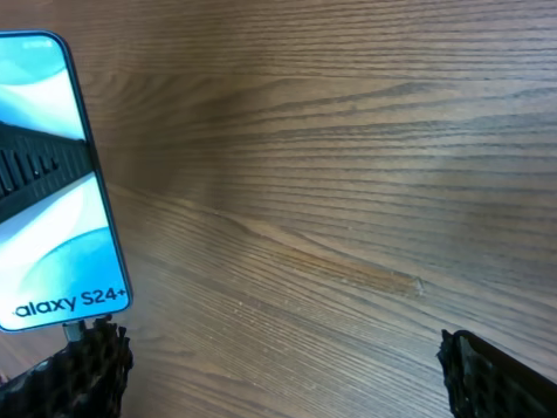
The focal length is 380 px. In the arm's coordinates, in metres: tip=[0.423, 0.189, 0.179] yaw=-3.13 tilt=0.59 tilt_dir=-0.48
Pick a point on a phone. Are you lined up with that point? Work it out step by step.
Phone: at (45, 259)
Spot straight below the gripper: (438, 222)
Offset right in the picture: about -0.179 m
Offset up in the picture: about -0.012 m
Picture right, in the arm's axes = (cos(yaw), sin(yaw)) = (cos(-3.13), sin(-3.13)) = (-1.000, -0.012)
Picture up, in the arm's axes = (-sin(yaw), cos(yaw)) = (0.012, -1.000)
Move = offset right * picture right + offset up * picture up = -0.179 * (-1.000, -0.012) + (-0.012) * (0.012, -1.000) = (0.179, 0.014) m
Target = tip + move = (0.423, 0.189) + (0.179, 0.014) = (0.602, 0.203) m
Length of the move = sqrt(0.179^2 + 0.014^2) = 0.180 m
Lined up (within 0.02 m)? 0.180 >= 0.02, so no
